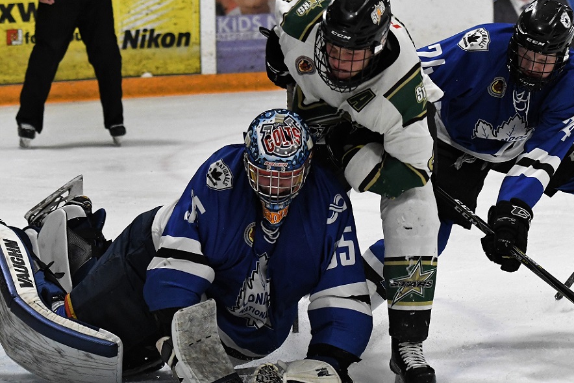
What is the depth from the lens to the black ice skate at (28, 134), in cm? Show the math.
Edges: (26, 124), (26, 148)
Physical size across the line of sight ≈ 19.1 cm
Size in the image = 148 - 124 = 24 px
Focal length ≈ 1900 px
Depth = focal length * physical size / size in the image = 1900 * 19.1 / 24 = 1512.1 cm
